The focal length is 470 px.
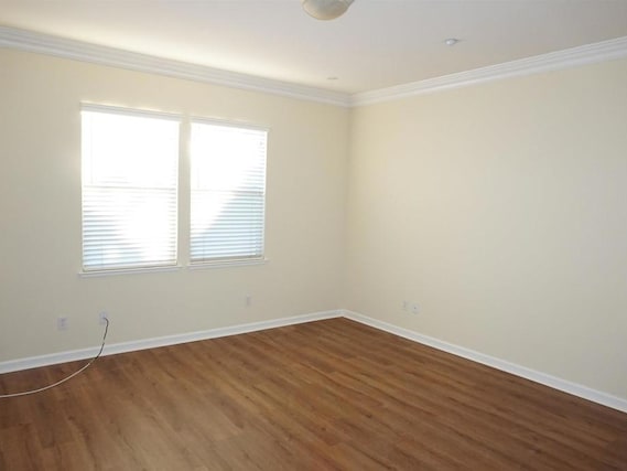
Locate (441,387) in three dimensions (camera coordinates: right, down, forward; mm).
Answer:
(1059, 1260, 3882)

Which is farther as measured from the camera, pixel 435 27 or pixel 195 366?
pixel 195 366

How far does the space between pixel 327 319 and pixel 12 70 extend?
13.4 ft

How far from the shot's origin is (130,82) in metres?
4.31

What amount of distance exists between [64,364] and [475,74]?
14.9 ft

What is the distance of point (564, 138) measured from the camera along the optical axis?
382 cm

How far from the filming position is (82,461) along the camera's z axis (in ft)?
8.83

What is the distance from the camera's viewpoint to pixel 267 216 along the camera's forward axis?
17.4ft

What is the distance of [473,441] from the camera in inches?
119

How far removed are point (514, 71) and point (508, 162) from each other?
795mm

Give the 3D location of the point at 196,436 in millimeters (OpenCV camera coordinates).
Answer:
(-745, 1279, 3002)

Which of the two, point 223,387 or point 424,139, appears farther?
point 424,139

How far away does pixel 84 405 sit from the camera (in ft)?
11.1

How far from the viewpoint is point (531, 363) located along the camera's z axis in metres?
4.08

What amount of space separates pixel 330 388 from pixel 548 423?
63.3 inches

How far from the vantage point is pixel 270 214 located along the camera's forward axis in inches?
210

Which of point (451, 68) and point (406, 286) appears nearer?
point (451, 68)

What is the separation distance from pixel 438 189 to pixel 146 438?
11.4 feet

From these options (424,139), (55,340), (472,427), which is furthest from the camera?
(424,139)

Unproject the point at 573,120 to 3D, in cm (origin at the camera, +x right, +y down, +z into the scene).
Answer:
(209, -92, 376)

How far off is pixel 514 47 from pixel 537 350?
98.9 inches

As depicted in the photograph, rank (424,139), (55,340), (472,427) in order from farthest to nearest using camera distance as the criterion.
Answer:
(424,139) → (55,340) → (472,427)

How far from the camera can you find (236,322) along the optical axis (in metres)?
5.16
